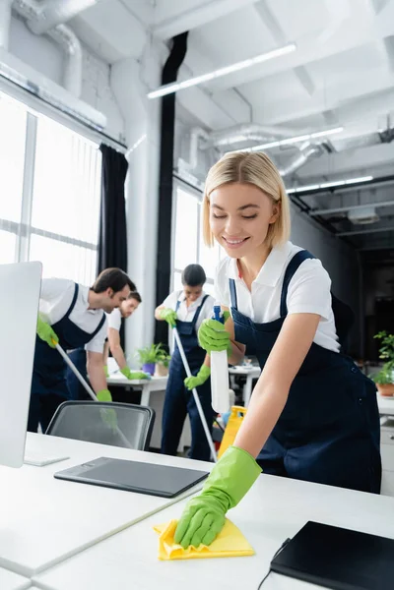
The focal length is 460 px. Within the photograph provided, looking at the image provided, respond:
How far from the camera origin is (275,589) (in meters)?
0.62

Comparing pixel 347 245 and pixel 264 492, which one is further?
pixel 347 245

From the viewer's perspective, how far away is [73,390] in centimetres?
351

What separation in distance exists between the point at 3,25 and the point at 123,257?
2217mm

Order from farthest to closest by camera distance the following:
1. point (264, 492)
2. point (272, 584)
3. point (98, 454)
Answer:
1. point (98, 454)
2. point (264, 492)
3. point (272, 584)

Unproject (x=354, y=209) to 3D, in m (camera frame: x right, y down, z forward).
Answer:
(2.90, -1.58, 8.59)

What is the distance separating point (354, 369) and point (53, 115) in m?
3.83

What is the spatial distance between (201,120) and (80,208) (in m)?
2.46

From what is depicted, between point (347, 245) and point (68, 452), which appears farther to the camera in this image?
point (347, 245)

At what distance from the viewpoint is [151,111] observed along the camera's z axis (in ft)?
16.8

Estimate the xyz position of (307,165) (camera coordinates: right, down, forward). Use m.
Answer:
(1.85, -2.17, 7.78)

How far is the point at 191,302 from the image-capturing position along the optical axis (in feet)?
11.5

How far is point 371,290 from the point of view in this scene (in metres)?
11.4

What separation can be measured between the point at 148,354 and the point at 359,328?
8.13 m

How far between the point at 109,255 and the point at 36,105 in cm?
148

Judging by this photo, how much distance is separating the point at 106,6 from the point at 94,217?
6.43 feet

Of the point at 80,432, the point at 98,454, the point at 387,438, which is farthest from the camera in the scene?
the point at 387,438

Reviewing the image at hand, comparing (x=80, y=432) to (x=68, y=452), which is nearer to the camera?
(x=68, y=452)

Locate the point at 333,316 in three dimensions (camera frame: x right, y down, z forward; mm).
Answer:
(369, 57, 1256)

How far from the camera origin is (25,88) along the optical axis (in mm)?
3797

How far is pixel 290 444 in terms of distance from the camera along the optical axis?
1.21m

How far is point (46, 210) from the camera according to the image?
4148 mm

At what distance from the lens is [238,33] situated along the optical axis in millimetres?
4922
